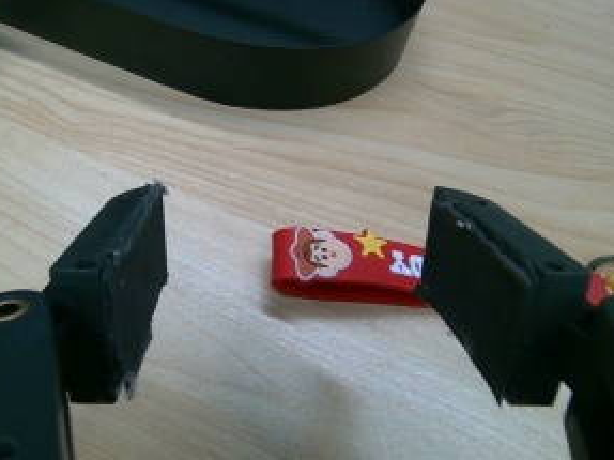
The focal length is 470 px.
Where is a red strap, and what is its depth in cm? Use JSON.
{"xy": [336, 266], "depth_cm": 13.1}
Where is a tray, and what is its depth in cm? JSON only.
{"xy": [266, 26], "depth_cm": 22.6}
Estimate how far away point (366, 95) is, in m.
0.205
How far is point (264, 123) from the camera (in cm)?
18.6
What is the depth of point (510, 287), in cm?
7.2
